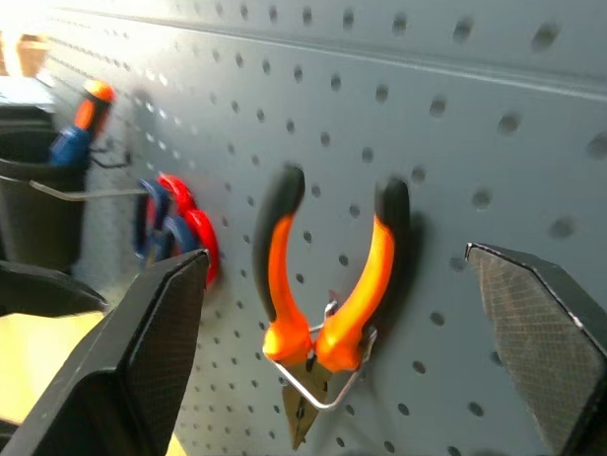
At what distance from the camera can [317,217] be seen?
0.189 metres

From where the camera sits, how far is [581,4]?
104 millimetres

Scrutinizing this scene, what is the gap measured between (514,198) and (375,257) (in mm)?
52

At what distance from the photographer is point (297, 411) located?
202 mm

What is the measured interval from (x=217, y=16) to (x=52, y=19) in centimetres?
41.0

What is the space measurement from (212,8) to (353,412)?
23.5 centimetres

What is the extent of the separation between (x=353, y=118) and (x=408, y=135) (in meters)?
0.027

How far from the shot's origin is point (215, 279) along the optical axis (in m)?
0.273

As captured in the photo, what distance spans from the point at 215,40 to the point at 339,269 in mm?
150

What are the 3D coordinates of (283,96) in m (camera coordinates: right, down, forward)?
(-0.010, -0.065, 0.190)

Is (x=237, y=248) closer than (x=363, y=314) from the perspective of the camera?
No

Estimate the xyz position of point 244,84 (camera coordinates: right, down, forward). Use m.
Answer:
(-0.032, -0.078, 0.209)

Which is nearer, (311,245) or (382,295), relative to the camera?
(382,295)

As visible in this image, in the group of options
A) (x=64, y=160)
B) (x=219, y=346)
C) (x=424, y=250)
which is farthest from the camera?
(x=64, y=160)

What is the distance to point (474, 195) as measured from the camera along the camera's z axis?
0.439ft

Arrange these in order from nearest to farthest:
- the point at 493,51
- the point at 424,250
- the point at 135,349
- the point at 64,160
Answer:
1. the point at 135,349
2. the point at 493,51
3. the point at 424,250
4. the point at 64,160

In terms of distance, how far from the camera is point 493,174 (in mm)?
128

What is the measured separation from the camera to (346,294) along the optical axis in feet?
0.606

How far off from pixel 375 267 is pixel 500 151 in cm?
6.0

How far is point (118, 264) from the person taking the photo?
0.435 meters

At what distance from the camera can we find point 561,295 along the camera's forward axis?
0.236 feet

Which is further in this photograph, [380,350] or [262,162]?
[262,162]

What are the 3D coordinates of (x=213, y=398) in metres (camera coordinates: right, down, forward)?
(-0.074, 0.139, 0.314)
